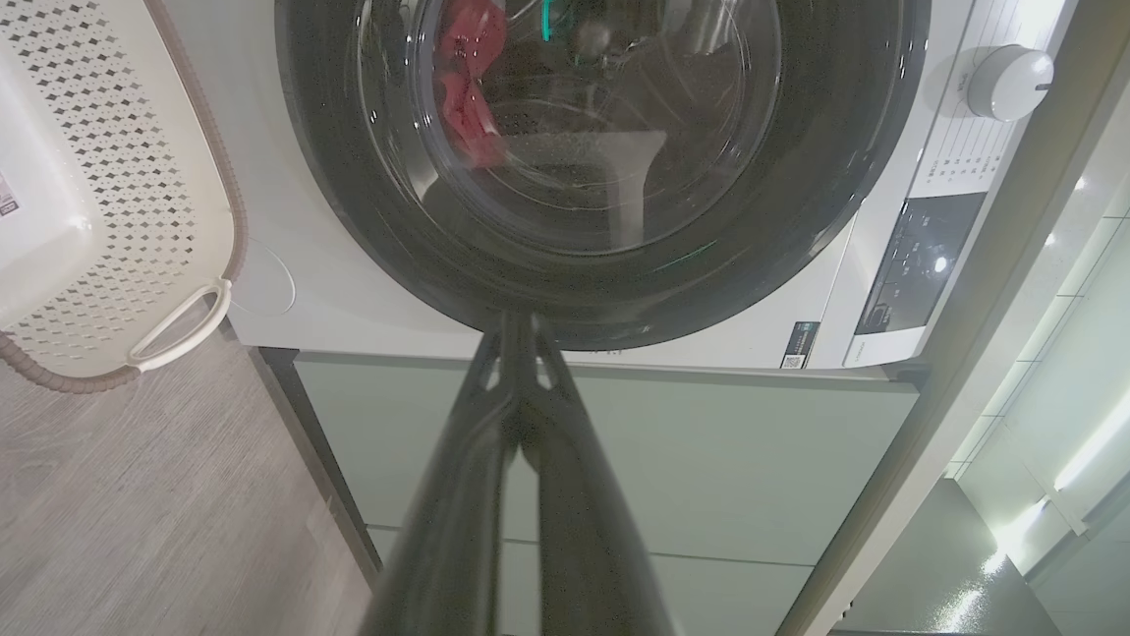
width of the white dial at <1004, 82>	58mm
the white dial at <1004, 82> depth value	355mm
